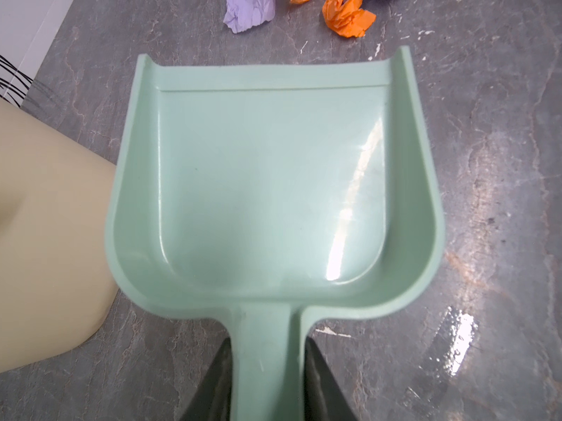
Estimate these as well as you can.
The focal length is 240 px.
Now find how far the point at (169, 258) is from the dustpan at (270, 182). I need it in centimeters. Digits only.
6.5
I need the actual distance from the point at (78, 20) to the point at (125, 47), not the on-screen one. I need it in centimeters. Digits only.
15.0
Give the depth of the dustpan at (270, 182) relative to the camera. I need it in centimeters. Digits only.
12.7
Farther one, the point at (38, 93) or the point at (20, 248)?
point at (38, 93)
